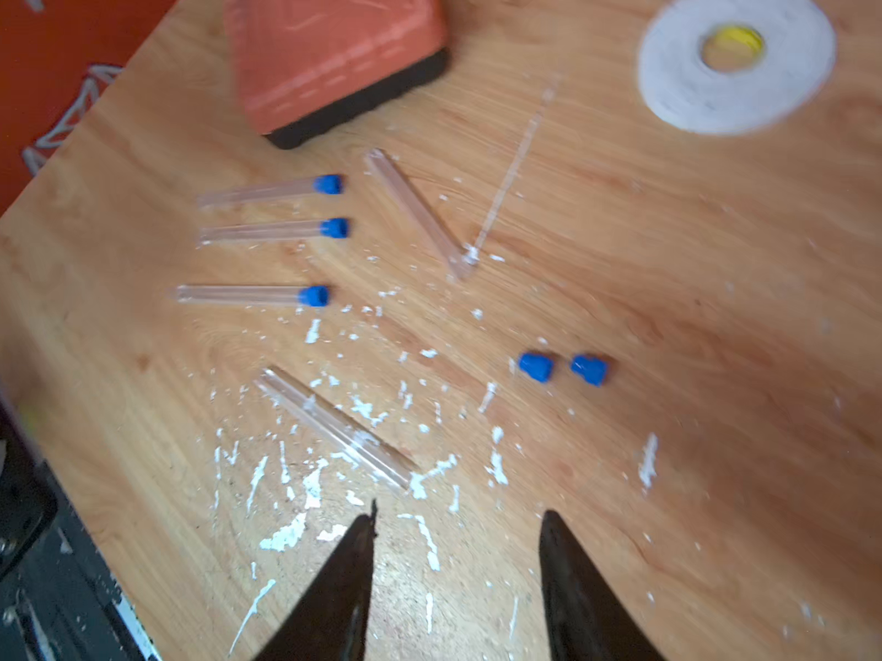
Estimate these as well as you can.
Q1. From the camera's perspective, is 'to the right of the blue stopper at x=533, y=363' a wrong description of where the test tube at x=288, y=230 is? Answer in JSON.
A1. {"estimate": "yes"}

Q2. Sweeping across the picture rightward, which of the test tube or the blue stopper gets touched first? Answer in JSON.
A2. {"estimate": "the test tube"}

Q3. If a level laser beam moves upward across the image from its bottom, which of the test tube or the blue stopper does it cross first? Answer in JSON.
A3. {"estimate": "the blue stopper"}

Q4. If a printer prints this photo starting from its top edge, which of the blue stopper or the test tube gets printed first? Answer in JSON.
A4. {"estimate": "the test tube"}

